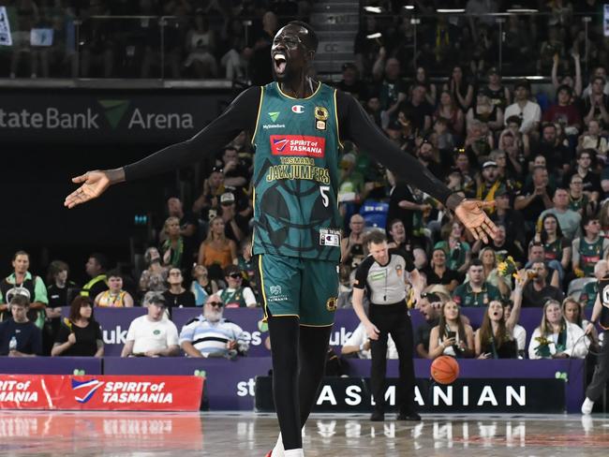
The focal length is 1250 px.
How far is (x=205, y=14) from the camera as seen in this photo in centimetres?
2355

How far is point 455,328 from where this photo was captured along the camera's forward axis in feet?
52.9

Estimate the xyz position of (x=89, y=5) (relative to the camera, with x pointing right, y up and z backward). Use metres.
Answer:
(-4.13, 4.29, -24.03)

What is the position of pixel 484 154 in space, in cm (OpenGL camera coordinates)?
(298, 123, -2070)

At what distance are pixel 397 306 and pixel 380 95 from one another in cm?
919

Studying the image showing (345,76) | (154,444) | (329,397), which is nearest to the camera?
(154,444)

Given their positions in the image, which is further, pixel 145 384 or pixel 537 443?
pixel 145 384

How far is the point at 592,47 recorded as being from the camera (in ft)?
74.0

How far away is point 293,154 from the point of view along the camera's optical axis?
22.2 ft

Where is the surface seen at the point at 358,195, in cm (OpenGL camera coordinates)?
(87, 54, -2027)

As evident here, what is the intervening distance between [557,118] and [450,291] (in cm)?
526

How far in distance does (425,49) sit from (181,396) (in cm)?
990

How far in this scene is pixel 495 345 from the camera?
16.2 metres

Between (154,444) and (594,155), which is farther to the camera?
(594,155)

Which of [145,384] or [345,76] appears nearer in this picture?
[145,384]

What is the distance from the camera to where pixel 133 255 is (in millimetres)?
22906

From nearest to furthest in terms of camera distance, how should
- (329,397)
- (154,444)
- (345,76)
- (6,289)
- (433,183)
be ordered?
(433,183)
(154,444)
(329,397)
(6,289)
(345,76)

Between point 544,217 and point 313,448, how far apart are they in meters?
9.41

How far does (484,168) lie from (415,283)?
514 centimetres

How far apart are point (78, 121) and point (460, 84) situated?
7.25 m

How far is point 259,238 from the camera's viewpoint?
22.3 feet

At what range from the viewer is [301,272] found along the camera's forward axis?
6770 mm

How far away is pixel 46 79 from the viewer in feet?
76.0
